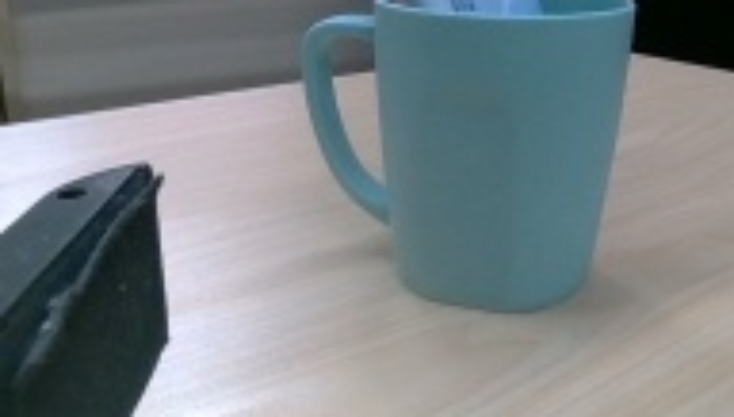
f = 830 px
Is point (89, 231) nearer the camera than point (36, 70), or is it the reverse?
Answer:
Between point (36, 70) and point (89, 231), the nearer to the camera turns out to be point (89, 231).
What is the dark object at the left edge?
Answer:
A gripper finger
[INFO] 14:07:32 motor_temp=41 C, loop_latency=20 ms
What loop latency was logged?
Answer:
The logged loop latency was 20 ms.
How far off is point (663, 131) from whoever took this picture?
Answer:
Point (663, 131) is at a depth of 48.4 cm.
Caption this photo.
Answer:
A teal mug stands on a light wooden table near a dark gripper finger.
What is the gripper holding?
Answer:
The gripper doesn't appear to be holding anything.
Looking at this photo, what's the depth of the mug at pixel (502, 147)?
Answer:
The distance from the camera to the mug at pixel (502, 147) comes out to 25.7 cm.
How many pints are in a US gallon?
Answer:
8 pints
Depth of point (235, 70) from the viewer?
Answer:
The picture puts point (235, 70) at a depth of 167.3 cm.
